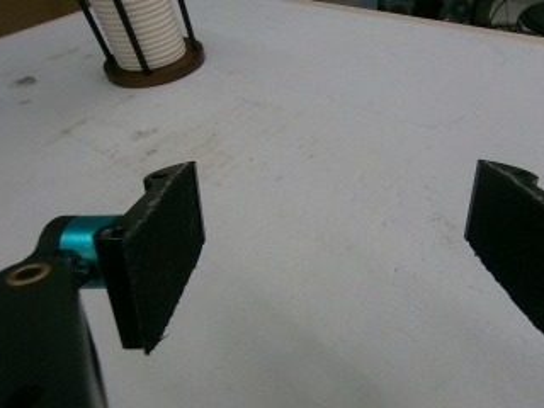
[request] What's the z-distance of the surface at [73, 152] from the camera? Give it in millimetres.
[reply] 314
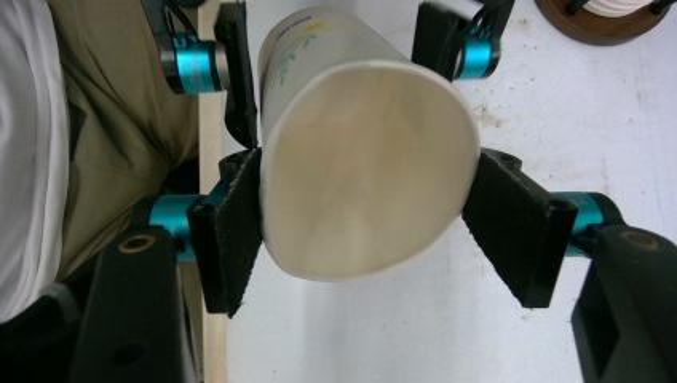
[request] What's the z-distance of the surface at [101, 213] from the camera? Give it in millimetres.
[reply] 288
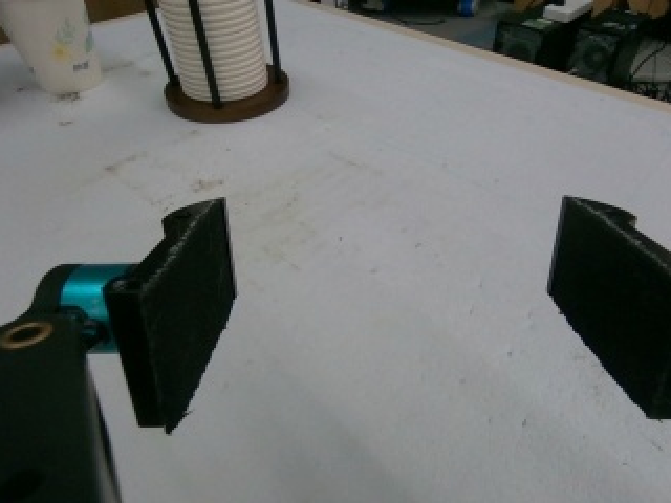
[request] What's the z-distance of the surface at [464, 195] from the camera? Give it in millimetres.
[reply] 291
